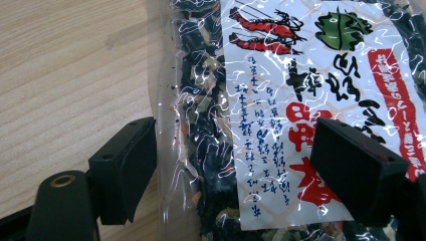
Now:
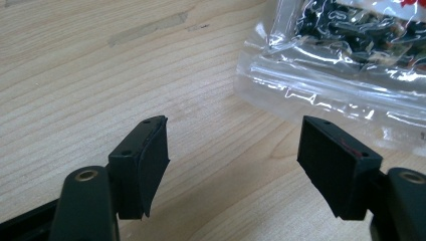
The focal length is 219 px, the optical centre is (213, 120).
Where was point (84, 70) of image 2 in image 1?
[78, 79]
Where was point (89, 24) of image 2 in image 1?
[84, 20]
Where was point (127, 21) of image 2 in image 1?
[127, 16]
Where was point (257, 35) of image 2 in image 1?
hidden
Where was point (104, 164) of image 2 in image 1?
hidden
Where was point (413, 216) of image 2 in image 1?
on the gripper
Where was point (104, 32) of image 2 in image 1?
[101, 30]
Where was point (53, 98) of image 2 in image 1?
[42, 114]
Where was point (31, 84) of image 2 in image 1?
[16, 97]
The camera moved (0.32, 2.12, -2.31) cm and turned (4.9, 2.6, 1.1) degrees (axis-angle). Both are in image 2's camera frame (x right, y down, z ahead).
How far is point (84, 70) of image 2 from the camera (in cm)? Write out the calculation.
Match in image 1: (78, 79)
Lens distortion: small
With the camera's turn undone = (78, 79) rotated by (-4.9, -2.6, -1.1) degrees = (65, 100)
Parallax in y = 100 - 70 = 30 px
Pixels from centre = 100 - 120 = -20 px
Depth = (focal length · move down - pixels from centre · move ahead) / parallax = (219 · 2.12 - (-20) · (-2.31)) / 30 = (464.28 - 46.2) / 30 = 418.08 / 30 = 13.9 cm
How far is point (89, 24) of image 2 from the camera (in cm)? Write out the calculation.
Match in image 1: (84, 20)
Lens distortion: small
With the camera's turn undone = (84, 20) rotated by (-4.9, -2.6, -1.1) degrees = (73, 42)
Parallax in y = 42 - 24 = 18 px
Pixels from centre = 42 - 120 = -78 px
Depth = (focal length · move down - pixels from centre · move ahead) / parallax = (219 · 2.12 - (-78) · (-2.31)) / 18 = (464.28 - 180.18) / 18 = 284.1 / 18 = 15.8 cm
